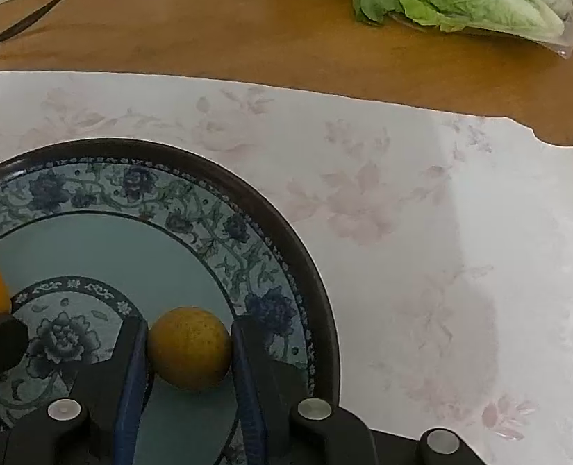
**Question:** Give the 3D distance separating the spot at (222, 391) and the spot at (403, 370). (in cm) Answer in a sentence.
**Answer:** I get 5.9 centimetres.

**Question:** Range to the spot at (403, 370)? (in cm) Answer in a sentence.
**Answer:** The spot at (403, 370) sits about 13.3 centimetres away.

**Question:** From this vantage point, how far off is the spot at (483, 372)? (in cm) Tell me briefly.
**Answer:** Looks like 13.2 centimetres.

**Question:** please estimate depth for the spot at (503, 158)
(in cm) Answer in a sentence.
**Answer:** The spot at (503, 158) sits about 18.7 centimetres away.

